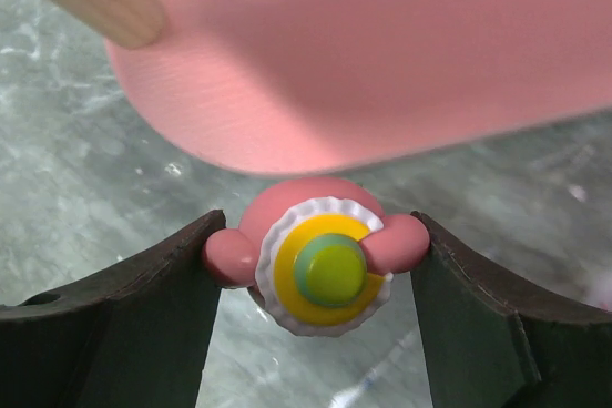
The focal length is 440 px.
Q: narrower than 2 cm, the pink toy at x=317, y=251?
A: Nope.
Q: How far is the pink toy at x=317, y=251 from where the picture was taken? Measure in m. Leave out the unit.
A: 0.09
